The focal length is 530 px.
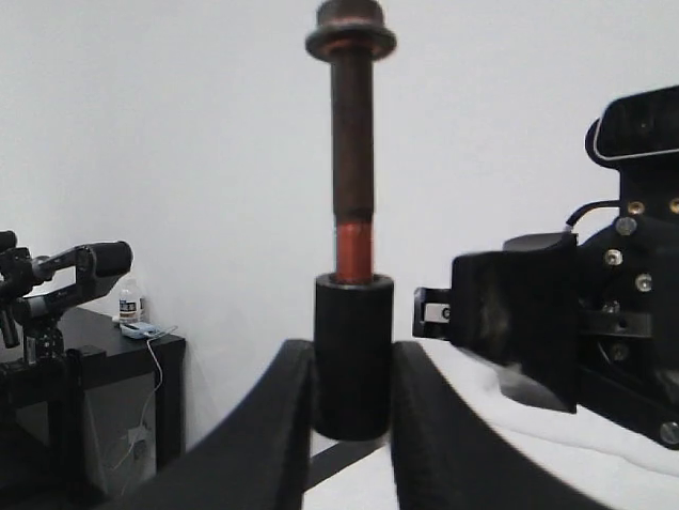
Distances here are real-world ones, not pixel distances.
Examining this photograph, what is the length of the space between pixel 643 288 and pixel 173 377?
1.413 m

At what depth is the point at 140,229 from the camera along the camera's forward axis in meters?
1.500

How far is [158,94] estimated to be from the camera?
133.3 cm

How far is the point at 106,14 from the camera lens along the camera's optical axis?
1.442 m

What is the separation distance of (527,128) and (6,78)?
2047 mm

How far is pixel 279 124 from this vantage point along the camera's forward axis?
105.7 cm

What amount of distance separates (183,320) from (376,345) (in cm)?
140.0

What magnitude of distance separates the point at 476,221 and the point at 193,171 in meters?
0.766

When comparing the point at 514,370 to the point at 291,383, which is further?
the point at 514,370

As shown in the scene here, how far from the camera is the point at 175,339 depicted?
1442mm

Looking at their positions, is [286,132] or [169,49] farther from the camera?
[169,49]

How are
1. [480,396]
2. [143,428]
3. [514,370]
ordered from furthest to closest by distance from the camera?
[143,428], [480,396], [514,370]

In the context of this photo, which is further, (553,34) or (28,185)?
(28,185)

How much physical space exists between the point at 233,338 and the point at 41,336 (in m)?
0.408

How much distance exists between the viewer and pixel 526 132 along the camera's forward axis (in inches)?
27.93

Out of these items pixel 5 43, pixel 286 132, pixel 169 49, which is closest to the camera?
pixel 286 132

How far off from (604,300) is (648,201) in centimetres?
3.8

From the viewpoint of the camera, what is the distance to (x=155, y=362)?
1391 mm

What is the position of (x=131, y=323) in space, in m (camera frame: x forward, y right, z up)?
(1.551, -0.603, -0.198)

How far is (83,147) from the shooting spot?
1.648 metres

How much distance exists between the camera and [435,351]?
2.940ft

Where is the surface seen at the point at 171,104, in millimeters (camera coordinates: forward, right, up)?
(1303, -418, 375)

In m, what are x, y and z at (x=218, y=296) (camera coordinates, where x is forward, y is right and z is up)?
(1.303, -0.298, -0.102)
